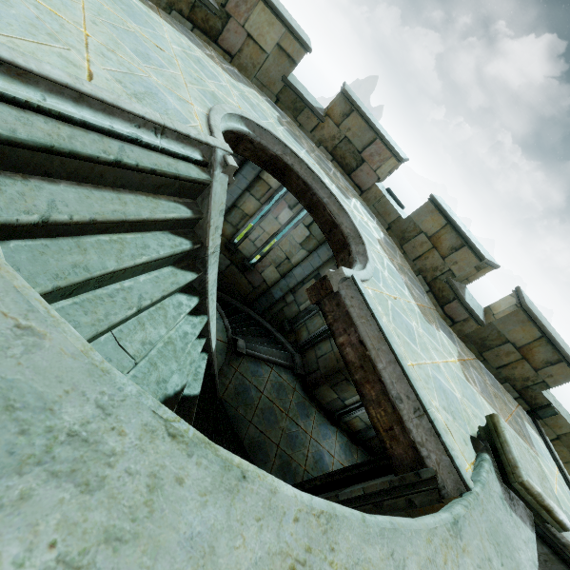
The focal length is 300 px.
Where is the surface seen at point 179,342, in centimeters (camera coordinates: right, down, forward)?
(-126, 68, 359)

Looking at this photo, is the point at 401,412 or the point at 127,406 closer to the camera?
the point at 127,406

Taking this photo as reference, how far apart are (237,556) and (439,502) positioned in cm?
255

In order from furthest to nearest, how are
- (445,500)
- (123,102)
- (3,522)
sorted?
1. (445,500)
2. (123,102)
3. (3,522)

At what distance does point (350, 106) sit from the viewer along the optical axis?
8088 millimetres

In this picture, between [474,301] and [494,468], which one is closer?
[494,468]

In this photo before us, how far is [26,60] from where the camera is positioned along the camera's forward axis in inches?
80.2

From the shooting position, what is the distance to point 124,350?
9.17 ft

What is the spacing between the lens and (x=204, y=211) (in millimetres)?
3531

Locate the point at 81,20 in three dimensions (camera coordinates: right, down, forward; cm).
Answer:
(-212, -275, 316)

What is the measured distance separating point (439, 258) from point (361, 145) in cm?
372

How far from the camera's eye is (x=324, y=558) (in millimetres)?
1424

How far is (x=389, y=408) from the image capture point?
352 centimetres

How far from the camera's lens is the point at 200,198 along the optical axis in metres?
3.56

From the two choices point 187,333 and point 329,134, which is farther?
point 329,134

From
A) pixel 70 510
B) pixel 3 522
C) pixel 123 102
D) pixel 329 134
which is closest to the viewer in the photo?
pixel 3 522

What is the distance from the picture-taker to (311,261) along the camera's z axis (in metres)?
9.89

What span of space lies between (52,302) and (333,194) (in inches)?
213

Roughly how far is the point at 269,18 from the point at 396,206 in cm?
533

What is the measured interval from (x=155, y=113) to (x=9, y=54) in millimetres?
1096

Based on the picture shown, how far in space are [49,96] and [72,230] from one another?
0.96m

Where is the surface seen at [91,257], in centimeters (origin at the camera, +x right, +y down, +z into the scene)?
(-159, -23, 247)

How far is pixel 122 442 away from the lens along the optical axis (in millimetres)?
1118
